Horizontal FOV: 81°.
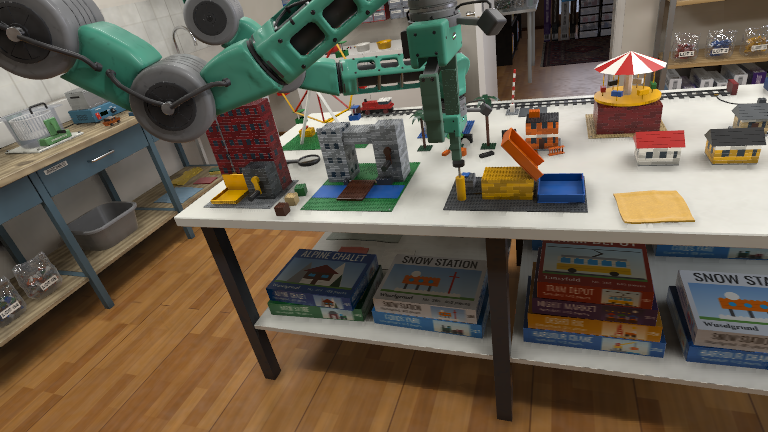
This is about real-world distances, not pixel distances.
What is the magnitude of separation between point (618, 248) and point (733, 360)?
39.9 cm

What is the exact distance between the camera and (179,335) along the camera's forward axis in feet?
7.158

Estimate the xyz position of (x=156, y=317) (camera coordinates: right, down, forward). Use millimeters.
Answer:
(-1177, 525, 2337)

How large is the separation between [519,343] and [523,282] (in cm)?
30.1

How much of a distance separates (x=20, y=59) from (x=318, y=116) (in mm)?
1689

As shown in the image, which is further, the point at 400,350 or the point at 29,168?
the point at 29,168

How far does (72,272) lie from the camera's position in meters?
2.441

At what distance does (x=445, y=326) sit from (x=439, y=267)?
8.80 inches

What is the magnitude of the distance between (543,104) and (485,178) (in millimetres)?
765

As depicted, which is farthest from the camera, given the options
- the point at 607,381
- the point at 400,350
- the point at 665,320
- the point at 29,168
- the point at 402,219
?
the point at 29,168

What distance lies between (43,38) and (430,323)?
1.255 metres

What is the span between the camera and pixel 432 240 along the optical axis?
78.31 inches

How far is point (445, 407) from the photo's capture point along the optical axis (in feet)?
5.250

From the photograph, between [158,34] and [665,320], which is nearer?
[665,320]

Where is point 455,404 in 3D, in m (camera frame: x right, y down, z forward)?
(0.254, 0.670, 1.604)

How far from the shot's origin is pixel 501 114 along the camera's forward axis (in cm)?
177.0

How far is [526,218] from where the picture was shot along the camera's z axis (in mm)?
1100

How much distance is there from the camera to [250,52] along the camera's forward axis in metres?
0.565

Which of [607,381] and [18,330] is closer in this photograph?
[607,381]

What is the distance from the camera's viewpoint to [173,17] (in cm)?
355.2

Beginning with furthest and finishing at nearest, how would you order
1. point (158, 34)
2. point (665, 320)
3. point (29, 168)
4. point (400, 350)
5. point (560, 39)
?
point (560, 39) → point (158, 34) → point (29, 168) → point (400, 350) → point (665, 320)

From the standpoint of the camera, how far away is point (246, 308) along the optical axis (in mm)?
1652

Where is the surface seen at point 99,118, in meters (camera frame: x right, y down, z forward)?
(-1.615, -0.554, 2.563)
